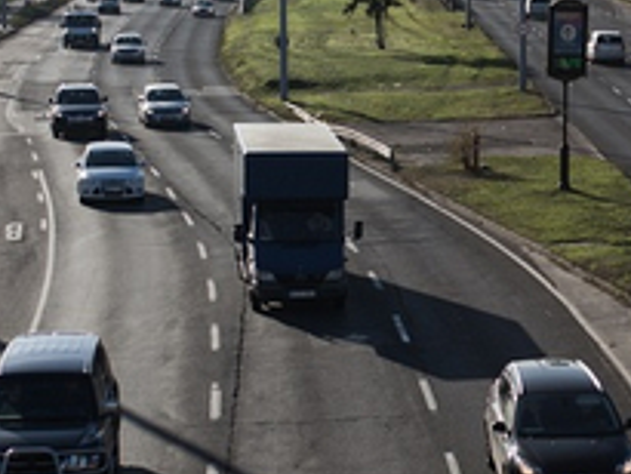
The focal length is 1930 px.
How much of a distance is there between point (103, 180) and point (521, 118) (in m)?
22.2

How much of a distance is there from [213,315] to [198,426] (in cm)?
784

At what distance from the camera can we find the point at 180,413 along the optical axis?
89.6 ft

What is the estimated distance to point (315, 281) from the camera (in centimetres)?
3389

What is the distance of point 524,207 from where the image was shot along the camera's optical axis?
4498cm

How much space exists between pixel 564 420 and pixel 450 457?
287cm

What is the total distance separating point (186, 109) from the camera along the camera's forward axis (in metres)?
66.1

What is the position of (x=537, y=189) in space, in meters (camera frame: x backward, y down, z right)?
(-48.03, -1.17, 5.52)

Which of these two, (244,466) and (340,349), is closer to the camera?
(244,466)

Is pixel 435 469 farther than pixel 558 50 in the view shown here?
No

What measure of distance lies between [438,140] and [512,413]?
1526 inches

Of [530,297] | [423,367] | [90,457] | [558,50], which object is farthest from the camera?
[558,50]

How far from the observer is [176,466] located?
24.5 metres

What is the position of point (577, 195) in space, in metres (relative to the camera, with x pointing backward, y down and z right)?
(-46.77, -0.99, 6.36)

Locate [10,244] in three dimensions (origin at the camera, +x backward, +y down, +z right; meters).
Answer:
(-42.87, 0.13, -6.51)

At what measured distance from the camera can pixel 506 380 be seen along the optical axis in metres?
23.3

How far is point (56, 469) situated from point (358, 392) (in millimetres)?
7487

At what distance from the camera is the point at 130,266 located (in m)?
39.4

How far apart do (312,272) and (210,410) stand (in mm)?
6763

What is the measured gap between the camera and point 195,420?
26922mm

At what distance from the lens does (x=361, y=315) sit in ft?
112

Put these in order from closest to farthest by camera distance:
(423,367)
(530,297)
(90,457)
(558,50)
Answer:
(90,457) < (423,367) < (530,297) < (558,50)

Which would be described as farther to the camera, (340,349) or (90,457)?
(340,349)
